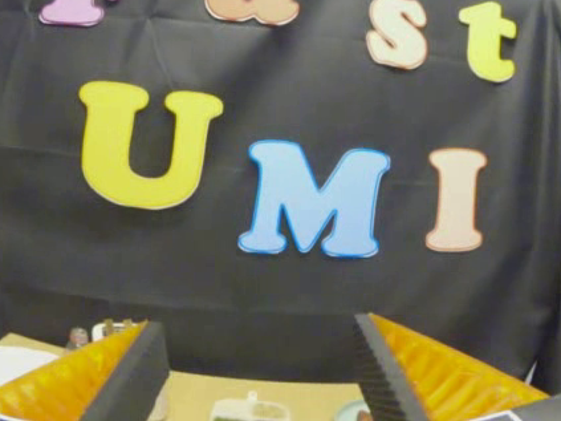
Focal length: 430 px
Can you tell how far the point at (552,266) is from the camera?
Looks like 91.4 centimeters.
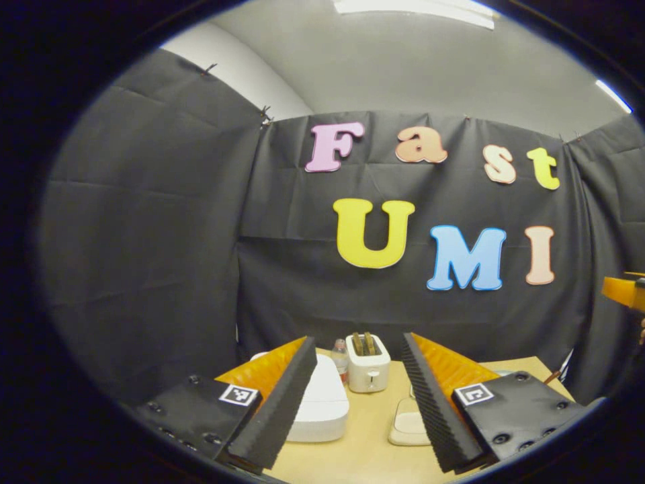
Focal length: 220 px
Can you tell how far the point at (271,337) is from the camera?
Looks like 106.0 centimeters.
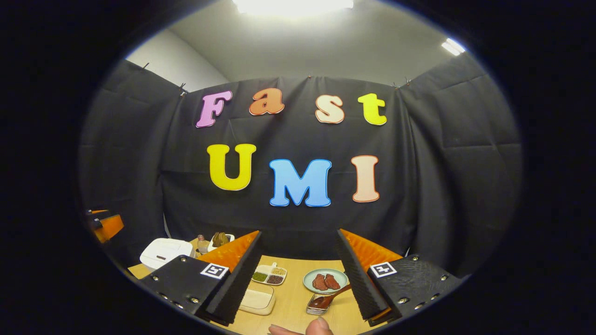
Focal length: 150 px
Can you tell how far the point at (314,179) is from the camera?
Looks like 81.4 centimeters.
